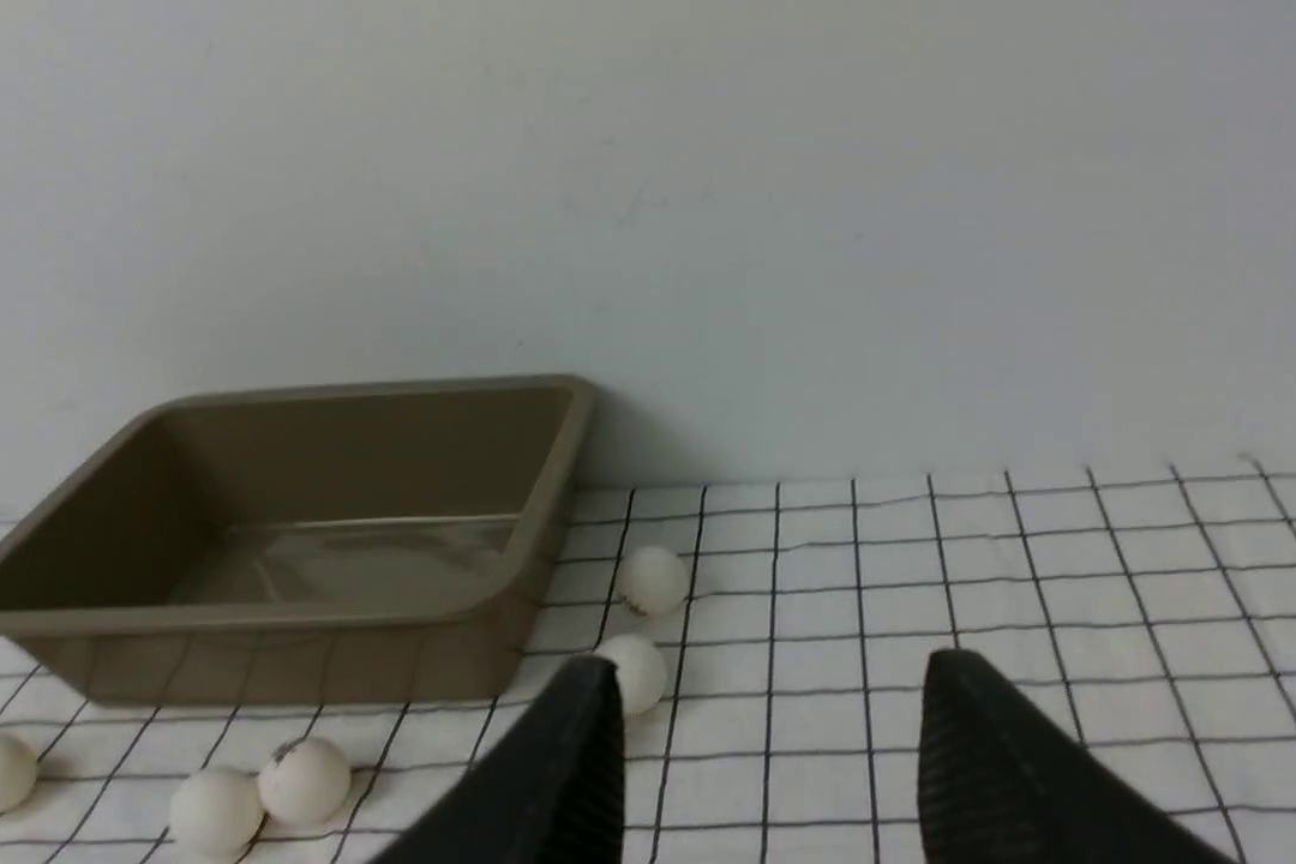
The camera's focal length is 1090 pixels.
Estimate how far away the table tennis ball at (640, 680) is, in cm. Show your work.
Real size ≈ 3.9 cm
Opposite edges: (619, 635), (653, 706)
Size in the image = sqrt((653 - 619)^2 + (706 - 635)^2) = 79 px
Distance from the camera = focal length * real size / size in the image = 1090 * 3.9 / 79 = 53.8 cm
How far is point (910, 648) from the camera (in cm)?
57.3
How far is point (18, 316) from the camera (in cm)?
71.4
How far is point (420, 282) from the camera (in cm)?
66.9
